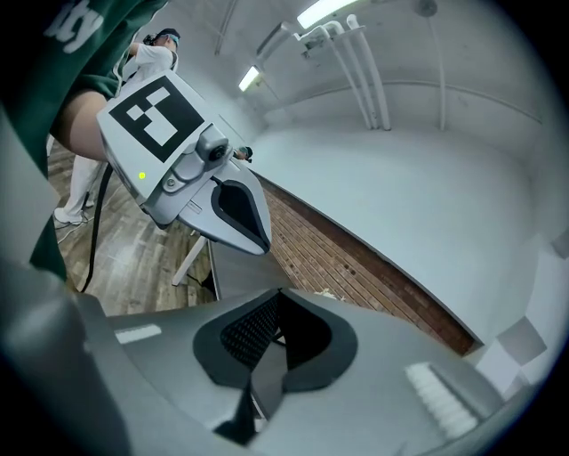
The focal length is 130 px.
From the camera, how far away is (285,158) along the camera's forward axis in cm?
216.3

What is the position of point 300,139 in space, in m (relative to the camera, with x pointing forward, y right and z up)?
(2.226, 0.329, 1.545)

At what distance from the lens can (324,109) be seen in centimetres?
198.2

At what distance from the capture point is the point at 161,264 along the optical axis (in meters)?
1.06

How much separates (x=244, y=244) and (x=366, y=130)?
6.816 ft

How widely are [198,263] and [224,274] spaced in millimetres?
1216

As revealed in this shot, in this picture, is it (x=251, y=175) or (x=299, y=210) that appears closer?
(x=251, y=175)

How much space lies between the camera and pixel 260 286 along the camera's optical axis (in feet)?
2.54

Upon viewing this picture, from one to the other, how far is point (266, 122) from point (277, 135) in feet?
5.16

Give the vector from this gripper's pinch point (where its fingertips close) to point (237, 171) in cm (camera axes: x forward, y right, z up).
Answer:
(3.1, -4.2, 11.0)

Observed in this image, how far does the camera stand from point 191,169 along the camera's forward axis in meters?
0.09

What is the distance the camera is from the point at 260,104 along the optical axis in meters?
3.20

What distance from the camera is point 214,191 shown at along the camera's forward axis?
0.395 feet

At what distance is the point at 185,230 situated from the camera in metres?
1.80

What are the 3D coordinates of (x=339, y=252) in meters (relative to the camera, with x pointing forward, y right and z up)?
(1.108, 0.489, -0.252)

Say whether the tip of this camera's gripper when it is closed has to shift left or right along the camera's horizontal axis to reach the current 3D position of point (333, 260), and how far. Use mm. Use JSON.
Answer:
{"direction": "right", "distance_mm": 448}

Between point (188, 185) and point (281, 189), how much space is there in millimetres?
1836

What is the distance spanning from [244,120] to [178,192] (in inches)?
191.19

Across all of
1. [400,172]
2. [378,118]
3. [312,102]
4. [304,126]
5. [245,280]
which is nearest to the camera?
[245,280]

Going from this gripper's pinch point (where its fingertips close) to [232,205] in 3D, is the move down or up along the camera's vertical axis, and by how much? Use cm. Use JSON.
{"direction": "up", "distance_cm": 7.5}

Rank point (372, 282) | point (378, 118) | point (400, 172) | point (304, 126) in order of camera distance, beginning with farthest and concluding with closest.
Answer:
1. point (304, 126)
2. point (378, 118)
3. point (400, 172)
4. point (372, 282)

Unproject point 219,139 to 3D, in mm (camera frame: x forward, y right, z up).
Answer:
(91, -51, 67)

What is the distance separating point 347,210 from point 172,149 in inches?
47.68

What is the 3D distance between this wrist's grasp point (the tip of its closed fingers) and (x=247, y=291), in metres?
0.64

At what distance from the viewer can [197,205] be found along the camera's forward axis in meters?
0.11

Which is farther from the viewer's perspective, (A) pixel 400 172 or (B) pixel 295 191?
(B) pixel 295 191
